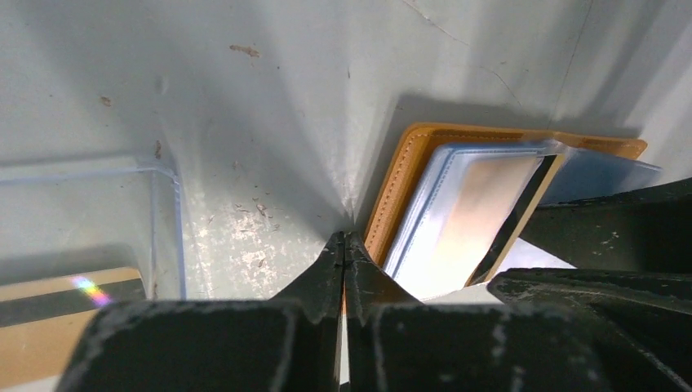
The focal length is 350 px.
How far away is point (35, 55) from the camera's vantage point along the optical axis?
0.076 metres

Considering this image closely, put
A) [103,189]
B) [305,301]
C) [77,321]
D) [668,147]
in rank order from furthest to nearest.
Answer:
[668,147], [77,321], [103,189], [305,301]

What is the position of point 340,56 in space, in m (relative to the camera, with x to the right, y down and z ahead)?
(-0.002, -0.040, 0.101)

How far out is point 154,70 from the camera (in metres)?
0.086

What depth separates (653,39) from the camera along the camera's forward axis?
14.4cm

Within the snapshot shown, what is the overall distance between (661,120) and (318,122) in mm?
193

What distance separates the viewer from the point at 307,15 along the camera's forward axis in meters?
0.091

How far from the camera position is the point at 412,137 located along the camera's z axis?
0.413ft

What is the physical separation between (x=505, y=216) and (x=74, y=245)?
0.168 metres

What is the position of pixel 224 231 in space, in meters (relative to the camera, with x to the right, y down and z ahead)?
(-0.044, 0.012, 0.125)

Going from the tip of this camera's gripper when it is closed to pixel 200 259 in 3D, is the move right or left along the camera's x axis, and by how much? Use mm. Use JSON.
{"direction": "left", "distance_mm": 53}

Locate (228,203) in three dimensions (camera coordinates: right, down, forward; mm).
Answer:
(-41, 2, 119)

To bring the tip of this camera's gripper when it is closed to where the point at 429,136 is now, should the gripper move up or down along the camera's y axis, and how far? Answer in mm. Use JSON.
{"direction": "up", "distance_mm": 41}

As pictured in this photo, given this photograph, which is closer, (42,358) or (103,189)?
(103,189)

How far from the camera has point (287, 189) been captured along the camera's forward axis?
0.124 m

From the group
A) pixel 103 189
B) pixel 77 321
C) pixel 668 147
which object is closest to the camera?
pixel 103 189

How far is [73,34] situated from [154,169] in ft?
0.124

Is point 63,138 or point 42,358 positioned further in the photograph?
point 42,358

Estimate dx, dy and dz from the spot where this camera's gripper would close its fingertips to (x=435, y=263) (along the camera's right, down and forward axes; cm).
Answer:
(4.3, 1.3, 1.7)

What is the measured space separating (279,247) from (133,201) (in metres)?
0.055

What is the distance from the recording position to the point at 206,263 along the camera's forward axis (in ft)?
0.432

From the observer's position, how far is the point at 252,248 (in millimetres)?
136

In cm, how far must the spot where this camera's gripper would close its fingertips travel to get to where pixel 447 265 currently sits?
5.6

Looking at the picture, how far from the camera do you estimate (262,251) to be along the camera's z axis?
5.46 inches

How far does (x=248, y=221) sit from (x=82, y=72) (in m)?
0.065

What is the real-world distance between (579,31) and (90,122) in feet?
0.526

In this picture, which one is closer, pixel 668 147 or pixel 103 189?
pixel 103 189
